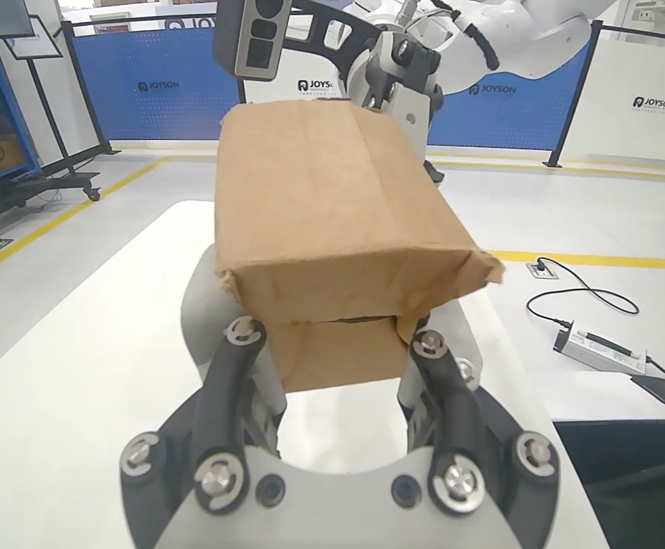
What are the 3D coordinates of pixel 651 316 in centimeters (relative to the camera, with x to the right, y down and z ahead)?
(138.5, 18.6, 126.3)

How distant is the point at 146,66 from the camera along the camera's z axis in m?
2.724

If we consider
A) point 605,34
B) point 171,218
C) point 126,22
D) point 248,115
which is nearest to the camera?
point 248,115

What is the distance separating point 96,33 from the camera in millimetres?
2619

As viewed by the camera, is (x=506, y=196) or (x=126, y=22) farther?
(x=126, y=22)

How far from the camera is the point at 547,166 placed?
9.495 ft

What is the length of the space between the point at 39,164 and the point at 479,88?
12.046ft

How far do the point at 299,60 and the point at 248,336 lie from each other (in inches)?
121.61

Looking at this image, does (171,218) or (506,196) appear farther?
(506,196)

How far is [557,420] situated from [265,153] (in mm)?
693

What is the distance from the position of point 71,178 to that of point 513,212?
3.069 m

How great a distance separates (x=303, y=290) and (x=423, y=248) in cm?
3.4

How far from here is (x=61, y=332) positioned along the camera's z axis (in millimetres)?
380

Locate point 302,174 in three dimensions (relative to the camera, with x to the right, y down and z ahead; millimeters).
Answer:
(-9, -31, 97)

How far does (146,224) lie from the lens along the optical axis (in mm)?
1939

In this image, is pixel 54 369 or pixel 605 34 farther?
pixel 605 34

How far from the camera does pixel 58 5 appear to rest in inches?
95.90

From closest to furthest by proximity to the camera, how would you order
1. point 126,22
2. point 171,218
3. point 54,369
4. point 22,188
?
point 54,369 < point 171,218 < point 22,188 < point 126,22

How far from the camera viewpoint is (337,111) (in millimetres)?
121

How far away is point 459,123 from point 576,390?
9.299 ft

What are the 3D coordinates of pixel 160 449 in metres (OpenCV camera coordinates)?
(-0.037, 0.037, 0.068)

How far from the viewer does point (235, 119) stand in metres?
0.116

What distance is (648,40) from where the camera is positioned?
2282mm
